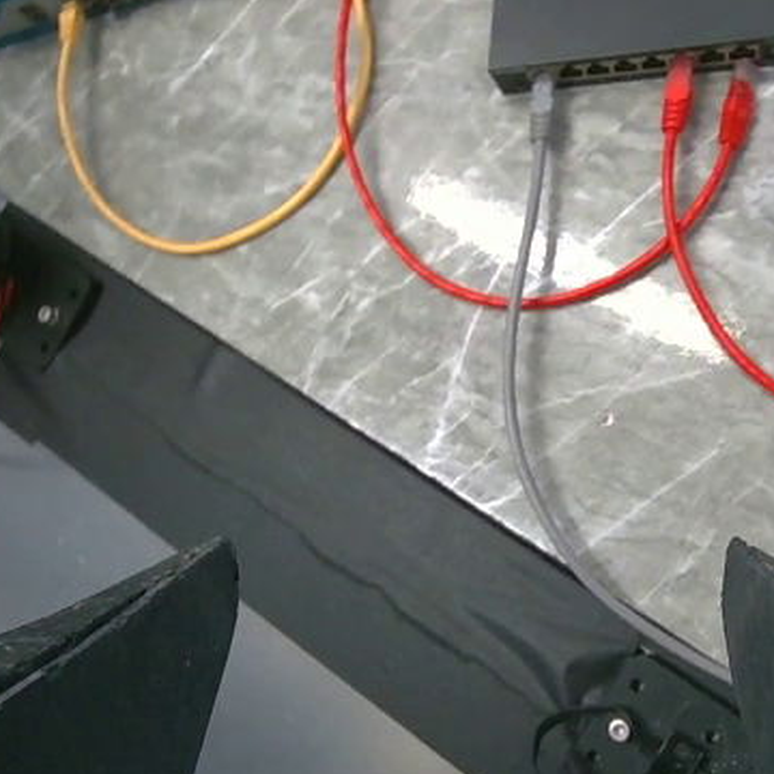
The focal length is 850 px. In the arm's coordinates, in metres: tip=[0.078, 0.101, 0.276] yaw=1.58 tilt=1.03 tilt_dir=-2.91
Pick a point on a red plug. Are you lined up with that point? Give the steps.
Red plug: at (682, 72)
Where the gripper would land if lowered vertically: (696, 560)
Gap right in the picture ≈ 0.002 m
Gap up in the picture ≈ 0.239 m
Picture right, in the arm's axes = (cos(yaw), sin(yaw)) = (cos(1.58), sin(1.58)) = (-0.009, 1.000)
Picture up, in the arm's axes = (-sin(yaw), cos(yaw)) = (-1.000, -0.009)
Move = gap right × picture right + gap up × picture up = 0.002 × (-0.009, 1.000) + 0.239 × (-1.000, -0.009) = (-0.239, 0.000) m
New position = tip + move = (0.078, 0.101) + (-0.239, 0.000) = (-0.161, 0.101) m
Distance to move = √((-0.239)² + 0.000²) = 0.239 m
Lined up (within 0.02 m)? 0.239 ≥ 0.02, so no
